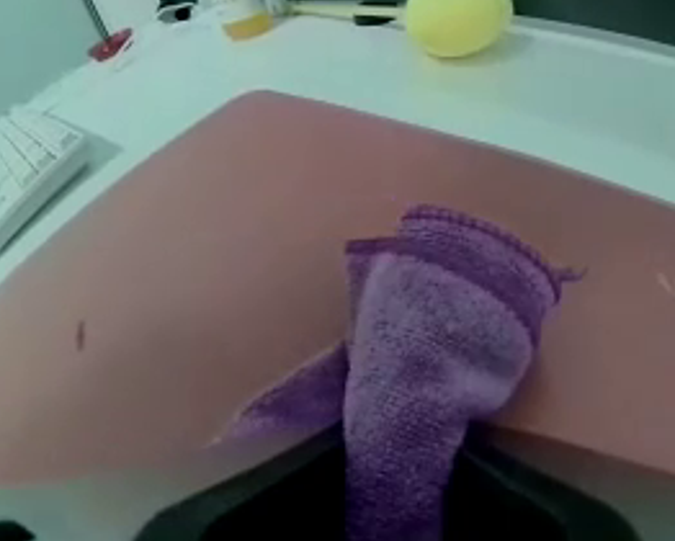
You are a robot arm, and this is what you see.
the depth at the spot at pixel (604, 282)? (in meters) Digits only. 0.139
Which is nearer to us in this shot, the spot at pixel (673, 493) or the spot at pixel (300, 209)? spot at pixel (673, 493)
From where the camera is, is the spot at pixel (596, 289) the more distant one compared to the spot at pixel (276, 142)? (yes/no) No
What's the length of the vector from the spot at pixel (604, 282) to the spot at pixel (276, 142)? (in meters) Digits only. 0.220
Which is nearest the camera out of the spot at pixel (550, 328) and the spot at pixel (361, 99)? spot at pixel (550, 328)
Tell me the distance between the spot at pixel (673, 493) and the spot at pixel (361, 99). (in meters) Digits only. 0.292
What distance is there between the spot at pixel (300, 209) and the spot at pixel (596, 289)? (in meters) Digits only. 0.153
